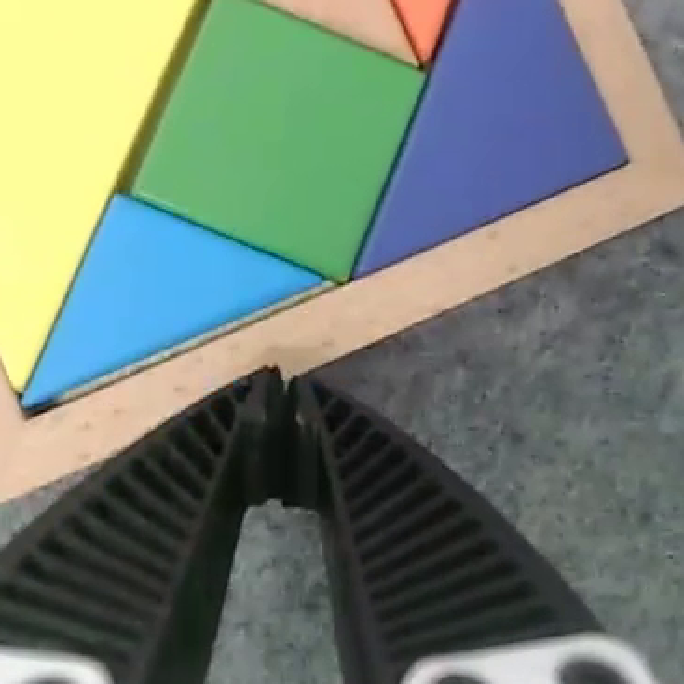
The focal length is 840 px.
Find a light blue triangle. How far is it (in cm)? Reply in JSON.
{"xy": [163, 280], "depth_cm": 13.1}
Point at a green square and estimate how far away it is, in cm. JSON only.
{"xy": [287, 116], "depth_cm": 13.5}
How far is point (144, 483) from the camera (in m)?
0.10
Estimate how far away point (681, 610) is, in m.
0.14
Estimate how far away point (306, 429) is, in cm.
11.4
